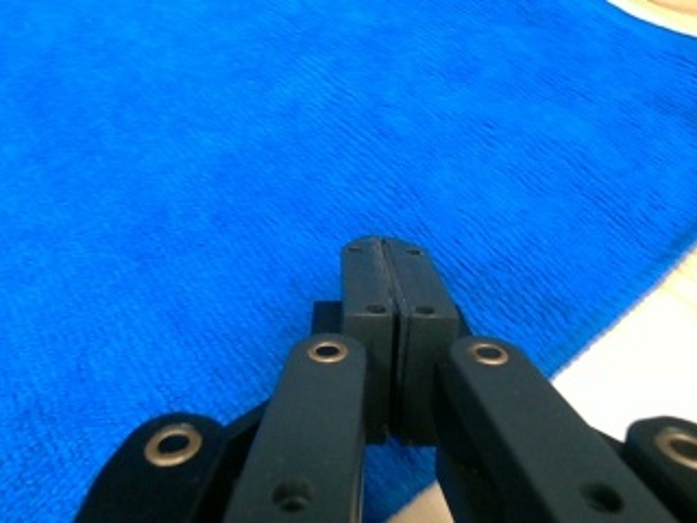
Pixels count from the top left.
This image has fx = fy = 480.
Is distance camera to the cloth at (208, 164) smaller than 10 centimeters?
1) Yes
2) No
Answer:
2) No
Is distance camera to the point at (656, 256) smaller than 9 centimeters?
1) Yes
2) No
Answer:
2) No
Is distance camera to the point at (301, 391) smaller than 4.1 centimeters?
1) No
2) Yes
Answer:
1) No
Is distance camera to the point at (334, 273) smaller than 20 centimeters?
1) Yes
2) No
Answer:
1) Yes
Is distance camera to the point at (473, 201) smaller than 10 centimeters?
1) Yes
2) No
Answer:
2) No
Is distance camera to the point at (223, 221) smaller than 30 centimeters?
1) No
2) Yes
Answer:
2) Yes
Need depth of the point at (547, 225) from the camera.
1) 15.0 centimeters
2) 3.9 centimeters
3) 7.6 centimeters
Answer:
1) 15.0 centimeters
